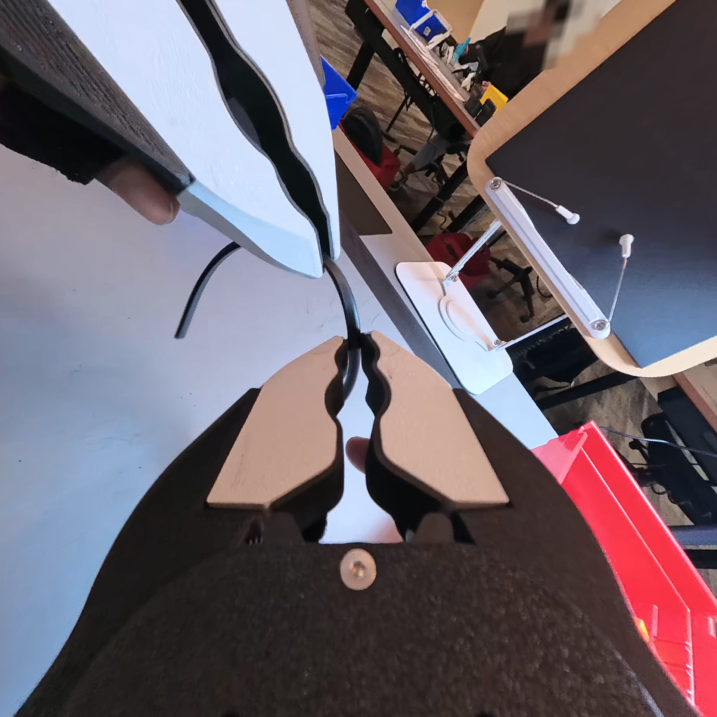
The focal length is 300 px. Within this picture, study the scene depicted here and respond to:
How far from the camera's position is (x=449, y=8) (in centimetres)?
146.6

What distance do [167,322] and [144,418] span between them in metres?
0.078

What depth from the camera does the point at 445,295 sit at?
490 mm

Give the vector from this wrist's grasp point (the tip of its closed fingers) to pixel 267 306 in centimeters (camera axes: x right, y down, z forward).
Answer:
(-8.8, -4.3, 15.0)

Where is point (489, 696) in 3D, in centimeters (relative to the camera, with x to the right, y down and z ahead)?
(1.6, 4.2, 3.8)

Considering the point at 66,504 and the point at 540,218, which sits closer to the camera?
the point at 66,504

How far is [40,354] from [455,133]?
184.7 cm

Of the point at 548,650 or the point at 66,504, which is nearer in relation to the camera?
the point at 548,650

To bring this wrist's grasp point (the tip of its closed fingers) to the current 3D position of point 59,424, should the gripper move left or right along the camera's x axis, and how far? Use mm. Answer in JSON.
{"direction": "left", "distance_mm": 174}

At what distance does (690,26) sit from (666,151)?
0.352ft

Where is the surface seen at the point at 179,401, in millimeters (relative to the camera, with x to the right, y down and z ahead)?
(-128, 31, 215)

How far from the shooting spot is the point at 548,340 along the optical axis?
1.988m

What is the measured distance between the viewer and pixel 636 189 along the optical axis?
29.9 centimetres

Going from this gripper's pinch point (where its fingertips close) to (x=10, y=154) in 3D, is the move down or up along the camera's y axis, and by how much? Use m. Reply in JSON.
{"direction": "up", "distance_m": 0.147}

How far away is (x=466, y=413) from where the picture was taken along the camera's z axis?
85mm

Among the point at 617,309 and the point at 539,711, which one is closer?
the point at 539,711

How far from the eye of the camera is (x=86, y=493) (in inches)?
6.64

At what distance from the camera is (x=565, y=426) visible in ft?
6.713

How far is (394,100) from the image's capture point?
11.281 ft

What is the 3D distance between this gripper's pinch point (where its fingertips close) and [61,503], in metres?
0.182

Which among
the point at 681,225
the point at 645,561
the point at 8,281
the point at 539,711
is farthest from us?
the point at 645,561

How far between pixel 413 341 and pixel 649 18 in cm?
38.1

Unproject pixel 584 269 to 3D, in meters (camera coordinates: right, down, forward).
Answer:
(0.240, -0.094, 0.319)

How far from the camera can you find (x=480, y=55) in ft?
5.393

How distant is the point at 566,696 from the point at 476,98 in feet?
6.195

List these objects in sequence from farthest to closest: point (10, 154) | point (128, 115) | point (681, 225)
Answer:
point (681, 225), point (10, 154), point (128, 115)

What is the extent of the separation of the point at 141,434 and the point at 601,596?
232 millimetres
